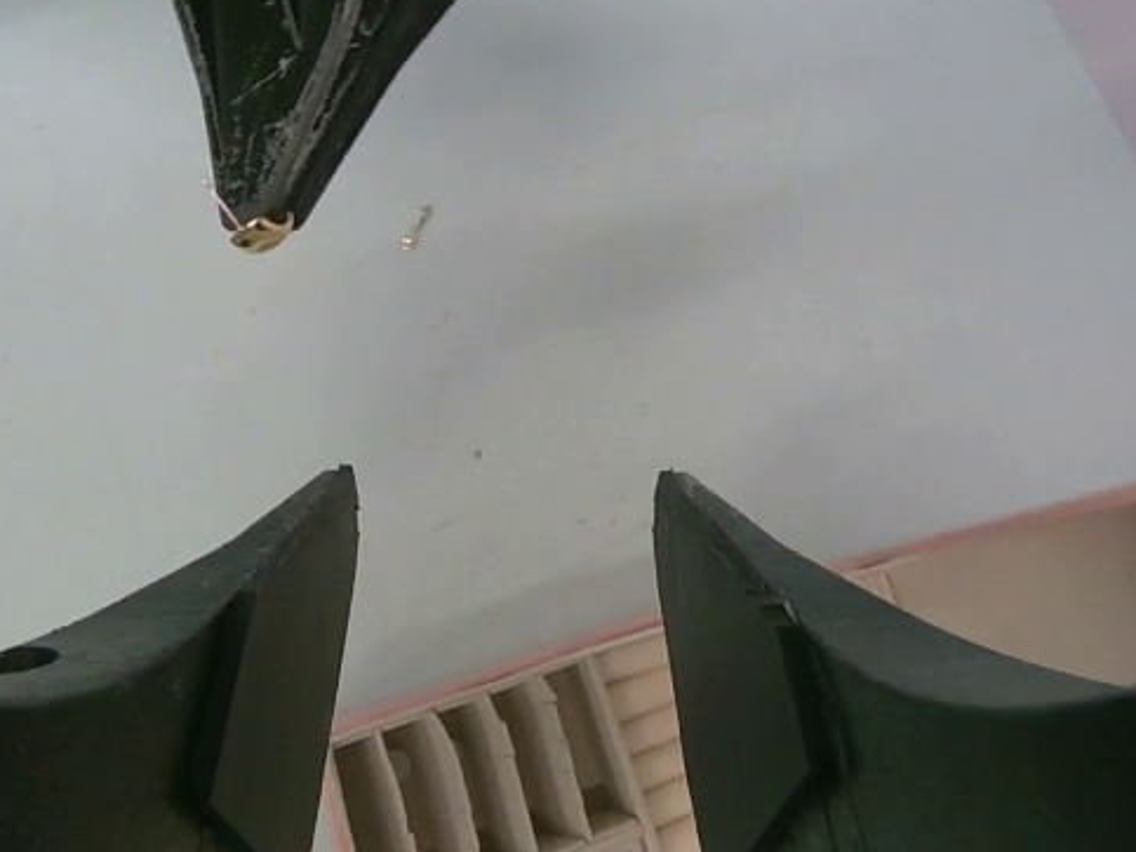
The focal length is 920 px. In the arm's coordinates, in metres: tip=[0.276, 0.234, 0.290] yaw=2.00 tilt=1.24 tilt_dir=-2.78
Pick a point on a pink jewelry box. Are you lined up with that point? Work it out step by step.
Pink jewelry box: pixel (509, 803)
Where the gripper would land, going straight down: (387, 637)
Offset right in the picture ≈ 0.039 m
Offset up in the picture ≈ -0.063 m
Picture right, in the arm's axes = (cos(yaw), sin(yaw)) = (cos(2.00), sin(2.00)) = (-0.416, 0.909)
Picture up, in the arm's axes = (-sin(yaw), cos(yaw)) = (-0.909, -0.416)
Move = offset right * picture right + offset up * picture up = 0.039 * (-0.416, 0.909) + (-0.063) * (-0.909, -0.416) = (0.041, 0.062) m
Goal = tip + move = (0.276, 0.234) + (0.041, 0.062) = (0.317, 0.296) m
Length of the move = sqrt(0.041^2 + 0.062^2) = 0.074 m
Lined up (within 0.02 m)? 0.074 >= 0.02, so no
